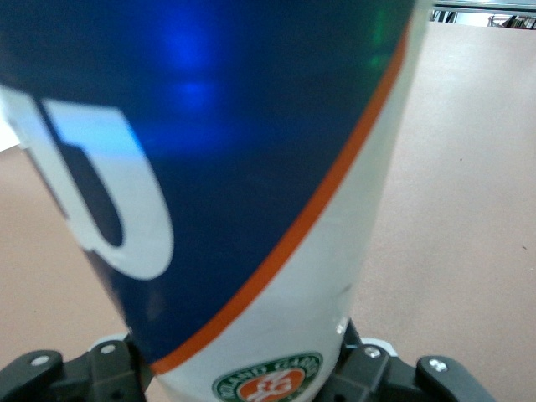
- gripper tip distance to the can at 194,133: 142 mm.
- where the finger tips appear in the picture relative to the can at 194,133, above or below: Below.
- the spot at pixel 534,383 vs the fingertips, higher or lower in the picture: Lower.
